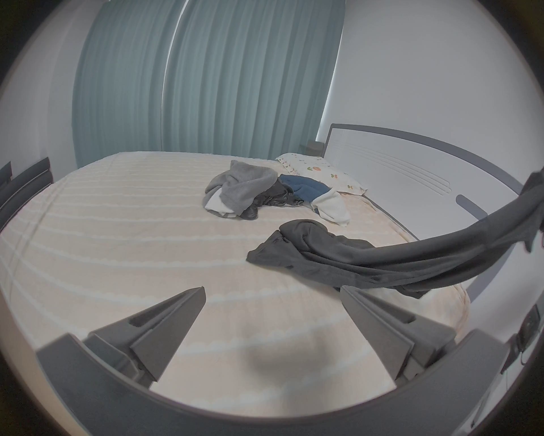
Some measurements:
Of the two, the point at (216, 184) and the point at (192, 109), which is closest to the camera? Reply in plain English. the point at (216, 184)
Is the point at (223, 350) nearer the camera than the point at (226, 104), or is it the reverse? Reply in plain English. Closer: the point at (223, 350)
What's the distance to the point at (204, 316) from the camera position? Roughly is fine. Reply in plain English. Maybe 19 cm.
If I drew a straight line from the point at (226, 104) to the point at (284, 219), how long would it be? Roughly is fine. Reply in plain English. Close to 142 cm.
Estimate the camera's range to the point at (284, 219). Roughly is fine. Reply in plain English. It's roughly 47 cm from the lens.
